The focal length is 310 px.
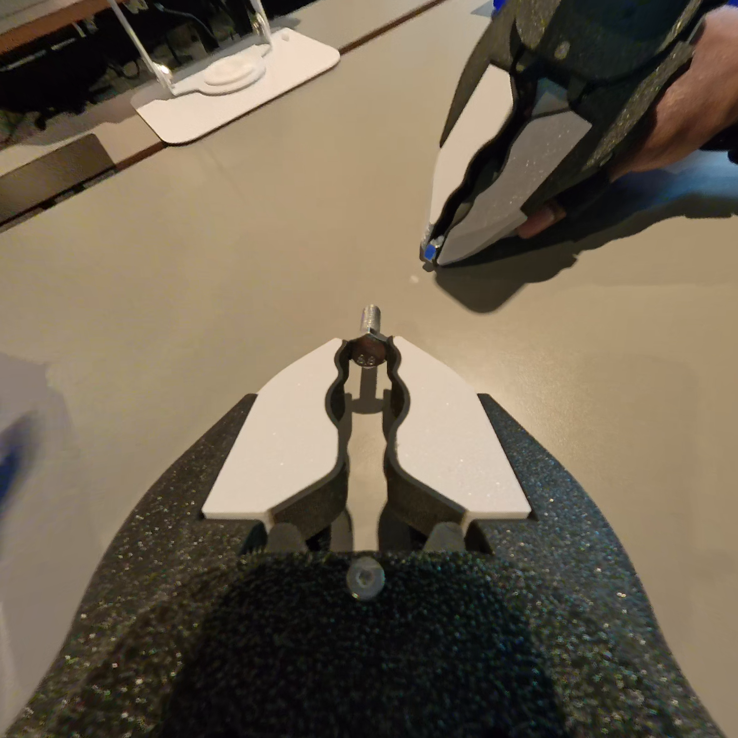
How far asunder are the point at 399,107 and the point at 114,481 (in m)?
0.380

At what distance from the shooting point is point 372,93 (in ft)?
1.040

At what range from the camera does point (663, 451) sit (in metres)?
0.143

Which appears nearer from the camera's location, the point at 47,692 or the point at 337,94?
the point at 47,692

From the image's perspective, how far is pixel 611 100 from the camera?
0.438ft

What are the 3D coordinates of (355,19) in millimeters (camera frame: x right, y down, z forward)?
(-17, -455, 403)

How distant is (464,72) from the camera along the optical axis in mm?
165

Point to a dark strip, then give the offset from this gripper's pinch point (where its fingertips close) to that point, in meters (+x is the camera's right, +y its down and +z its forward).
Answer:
[52,175], offset (-0.337, -0.196, 0.185)

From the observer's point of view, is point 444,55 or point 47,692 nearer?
point 47,692

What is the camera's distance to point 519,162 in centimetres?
15.7

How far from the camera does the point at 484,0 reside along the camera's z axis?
378 mm

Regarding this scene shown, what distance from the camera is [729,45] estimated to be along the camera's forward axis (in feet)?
0.465

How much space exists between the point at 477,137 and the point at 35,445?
313mm

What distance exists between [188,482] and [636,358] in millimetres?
207

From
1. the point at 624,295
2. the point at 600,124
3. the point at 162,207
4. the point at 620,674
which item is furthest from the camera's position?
the point at 162,207

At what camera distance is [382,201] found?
244 millimetres

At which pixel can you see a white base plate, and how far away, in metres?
[239,95], 0.345 metres

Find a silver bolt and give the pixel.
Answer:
(370,323)

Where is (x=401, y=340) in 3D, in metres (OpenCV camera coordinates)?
(0.013, -0.011, 0.124)

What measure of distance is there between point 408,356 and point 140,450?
16.7cm

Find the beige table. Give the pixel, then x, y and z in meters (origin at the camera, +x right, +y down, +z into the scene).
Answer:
(239, 259), at (-0.099, -0.084, 0.236)

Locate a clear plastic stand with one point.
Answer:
(235,72)
